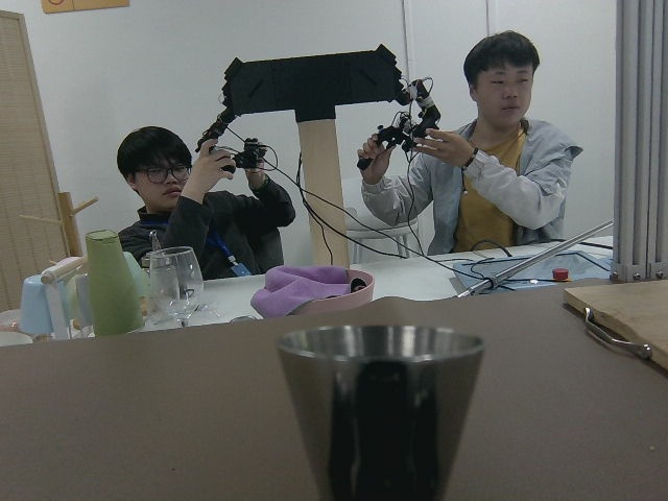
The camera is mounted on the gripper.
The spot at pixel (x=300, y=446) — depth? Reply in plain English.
371 mm, roughly.
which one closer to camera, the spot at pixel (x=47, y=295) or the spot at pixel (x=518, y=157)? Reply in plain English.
The spot at pixel (x=47, y=295), it seems.
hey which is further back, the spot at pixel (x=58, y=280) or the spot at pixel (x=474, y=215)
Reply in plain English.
The spot at pixel (x=474, y=215), it's more distant.
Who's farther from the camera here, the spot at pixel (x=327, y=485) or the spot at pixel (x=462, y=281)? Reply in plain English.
The spot at pixel (x=462, y=281) is further.
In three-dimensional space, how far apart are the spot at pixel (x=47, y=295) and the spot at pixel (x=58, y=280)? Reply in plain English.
About 32 mm.
